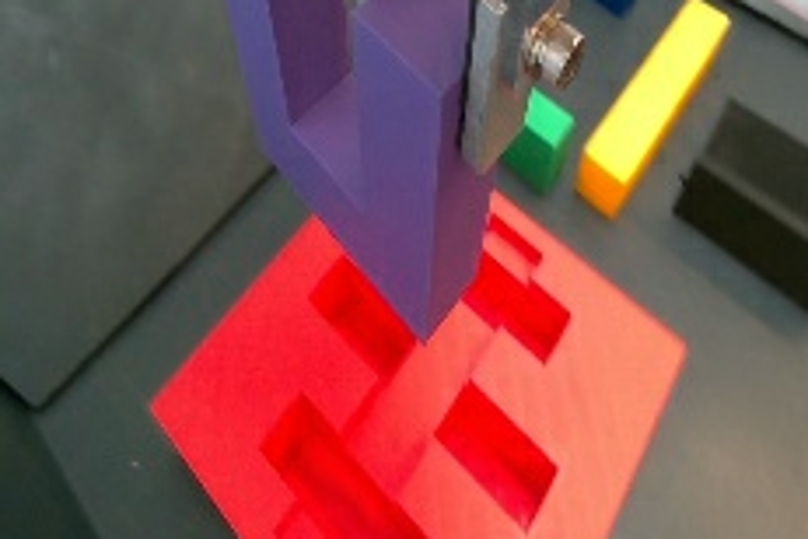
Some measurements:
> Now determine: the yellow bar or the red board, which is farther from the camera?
The yellow bar.
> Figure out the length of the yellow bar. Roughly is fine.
~20 cm.
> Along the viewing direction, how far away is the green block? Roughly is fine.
~43 cm.
